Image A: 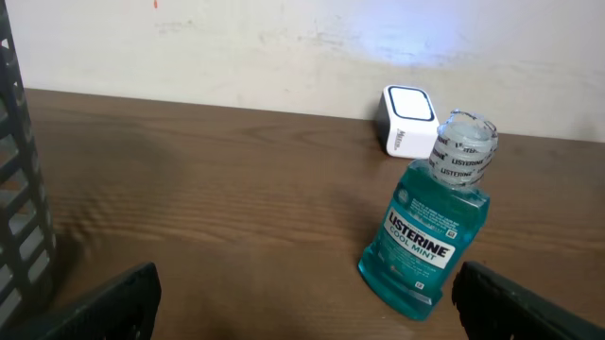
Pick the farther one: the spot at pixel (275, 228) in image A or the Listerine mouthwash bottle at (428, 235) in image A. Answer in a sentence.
As for the spot at pixel (275, 228) in image A and the Listerine mouthwash bottle at (428, 235) in image A, the farther away is the spot at pixel (275, 228) in image A.

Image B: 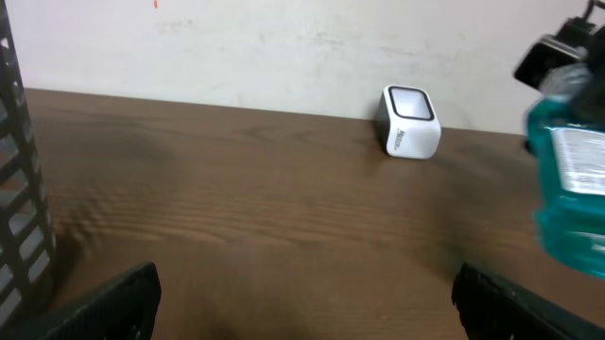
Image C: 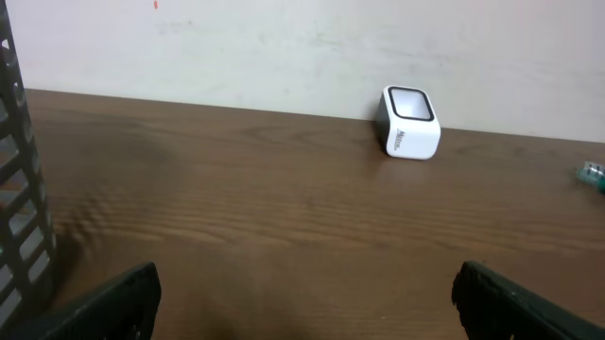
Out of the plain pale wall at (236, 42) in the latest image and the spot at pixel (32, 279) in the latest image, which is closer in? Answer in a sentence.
The nearer to the camera, of the plain pale wall at (236, 42) in the latest image and the spot at pixel (32, 279) in the latest image, is the spot at pixel (32, 279) in the latest image.

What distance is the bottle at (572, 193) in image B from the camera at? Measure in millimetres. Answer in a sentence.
The range from the camera to the bottle at (572, 193) in image B is 188 mm.

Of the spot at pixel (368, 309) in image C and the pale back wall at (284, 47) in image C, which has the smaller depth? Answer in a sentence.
Looking at the spot at pixel (368, 309) in image C and the pale back wall at (284, 47) in image C, what sits nearer the lens is the spot at pixel (368, 309) in image C.

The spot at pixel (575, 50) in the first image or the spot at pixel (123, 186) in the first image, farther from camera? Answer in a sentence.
Looking at the spot at pixel (575, 50) in the first image and the spot at pixel (123, 186) in the first image, the one further back is the spot at pixel (575, 50) in the first image.

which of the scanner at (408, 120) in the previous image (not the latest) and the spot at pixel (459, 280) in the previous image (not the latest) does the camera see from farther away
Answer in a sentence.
Comparing the spot at pixel (459, 280) in the previous image (not the latest) and the scanner at (408, 120) in the previous image (not the latest), the more distant object is the scanner at (408, 120) in the previous image (not the latest).

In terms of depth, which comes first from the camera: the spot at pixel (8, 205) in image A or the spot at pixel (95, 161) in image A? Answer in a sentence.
When the spot at pixel (8, 205) in image A and the spot at pixel (95, 161) in image A are compared by distance to the camera, the closer is the spot at pixel (8, 205) in image A.

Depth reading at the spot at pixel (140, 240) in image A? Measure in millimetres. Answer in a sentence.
From where the picture was taken, the spot at pixel (140, 240) in image A is about 305 mm away.

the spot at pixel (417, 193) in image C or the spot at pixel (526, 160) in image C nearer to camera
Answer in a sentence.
Out of the spot at pixel (417, 193) in image C and the spot at pixel (526, 160) in image C, closest to the camera is the spot at pixel (417, 193) in image C.

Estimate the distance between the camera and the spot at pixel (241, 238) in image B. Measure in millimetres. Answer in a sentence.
The picture puts the spot at pixel (241, 238) in image B at a depth of 326 mm.

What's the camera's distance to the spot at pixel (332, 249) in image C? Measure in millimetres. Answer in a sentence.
The camera sees the spot at pixel (332, 249) in image C at a depth of 330 mm.

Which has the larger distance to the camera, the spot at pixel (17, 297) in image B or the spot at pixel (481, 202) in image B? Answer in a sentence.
Of the spot at pixel (17, 297) in image B and the spot at pixel (481, 202) in image B, the more remote from the camera is the spot at pixel (481, 202) in image B.

